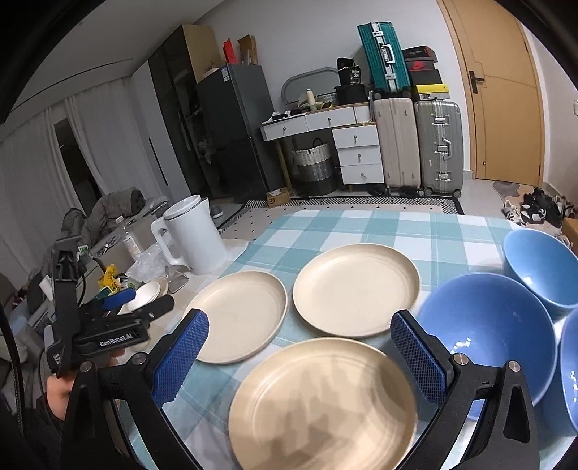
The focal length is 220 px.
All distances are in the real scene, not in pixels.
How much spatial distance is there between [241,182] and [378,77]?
72.57 inches

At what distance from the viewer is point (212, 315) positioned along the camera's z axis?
404mm

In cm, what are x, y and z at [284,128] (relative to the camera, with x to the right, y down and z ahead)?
(-13.5, -113.8, 186.6)

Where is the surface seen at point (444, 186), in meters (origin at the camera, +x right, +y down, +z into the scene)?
(1.239, -0.541, 1.530)

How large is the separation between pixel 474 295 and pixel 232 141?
2.482 metres

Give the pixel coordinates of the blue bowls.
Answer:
(487,333)

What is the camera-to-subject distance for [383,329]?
0.278 metres

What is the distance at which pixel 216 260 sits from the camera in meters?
0.747

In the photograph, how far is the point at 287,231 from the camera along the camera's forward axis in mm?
618

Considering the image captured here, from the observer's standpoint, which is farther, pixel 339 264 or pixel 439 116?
pixel 439 116

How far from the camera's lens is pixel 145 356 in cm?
6.1

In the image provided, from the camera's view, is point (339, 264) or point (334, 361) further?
point (339, 264)

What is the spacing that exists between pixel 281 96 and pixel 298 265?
2.480 meters

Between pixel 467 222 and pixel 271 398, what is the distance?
1.876ft

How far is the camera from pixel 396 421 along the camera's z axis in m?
0.169

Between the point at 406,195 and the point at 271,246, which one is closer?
the point at 271,246

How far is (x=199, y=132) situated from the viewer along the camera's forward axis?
7.802 ft

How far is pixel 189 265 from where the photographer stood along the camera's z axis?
71.0 cm
